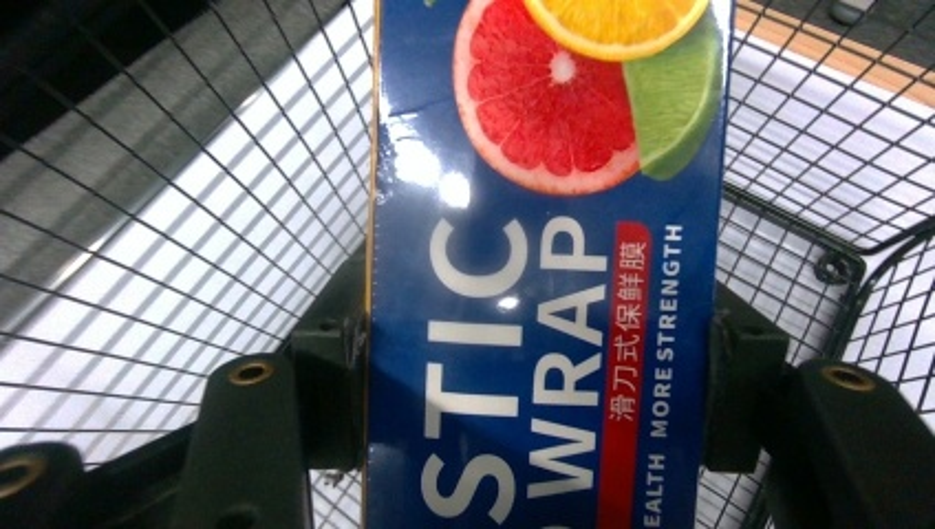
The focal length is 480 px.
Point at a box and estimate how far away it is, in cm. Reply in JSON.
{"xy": [547, 186], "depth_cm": 6.2}
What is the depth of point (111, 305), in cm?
23.8
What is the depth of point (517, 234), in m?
0.063
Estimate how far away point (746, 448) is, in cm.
6.0
